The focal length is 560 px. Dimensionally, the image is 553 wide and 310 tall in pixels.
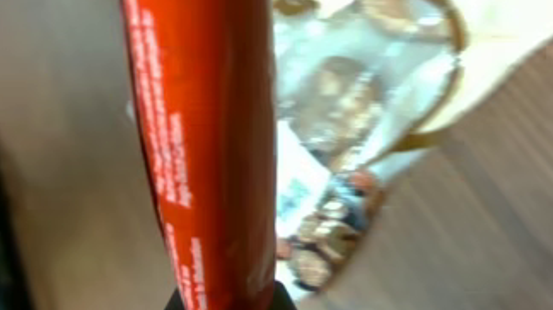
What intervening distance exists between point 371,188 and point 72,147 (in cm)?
24.1

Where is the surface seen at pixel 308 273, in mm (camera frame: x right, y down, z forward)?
(14, 56, 271)

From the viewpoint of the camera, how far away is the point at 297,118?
0.280 meters

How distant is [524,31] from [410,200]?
0.091 m

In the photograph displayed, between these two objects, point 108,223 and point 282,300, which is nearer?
point 282,300

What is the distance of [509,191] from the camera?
246 mm

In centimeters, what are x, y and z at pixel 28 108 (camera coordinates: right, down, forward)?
(-20.6, -3.9, 44.4)

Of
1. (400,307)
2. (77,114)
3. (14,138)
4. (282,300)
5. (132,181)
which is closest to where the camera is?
(282,300)

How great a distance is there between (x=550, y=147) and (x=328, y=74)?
10.3cm

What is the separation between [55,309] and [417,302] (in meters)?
0.250

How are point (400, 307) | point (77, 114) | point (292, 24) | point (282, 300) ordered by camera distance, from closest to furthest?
point (282, 300) → point (400, 307) → point (292, 24) → point (77, 114)

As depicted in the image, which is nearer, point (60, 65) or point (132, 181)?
point (132, 181)

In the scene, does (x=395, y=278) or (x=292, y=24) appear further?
(x=292, y=24)

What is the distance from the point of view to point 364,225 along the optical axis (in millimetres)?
274

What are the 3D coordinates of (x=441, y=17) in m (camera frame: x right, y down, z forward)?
(0.074, -0.062, 0.250)

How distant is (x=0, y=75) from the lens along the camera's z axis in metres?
0.475

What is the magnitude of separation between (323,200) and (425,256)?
52mm

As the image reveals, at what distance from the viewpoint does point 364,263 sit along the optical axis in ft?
0.900

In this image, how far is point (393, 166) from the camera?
0.266m

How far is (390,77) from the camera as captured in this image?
26.1 cm

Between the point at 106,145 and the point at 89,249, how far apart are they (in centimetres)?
7.2

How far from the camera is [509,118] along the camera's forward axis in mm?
251

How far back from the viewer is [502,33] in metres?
0.245
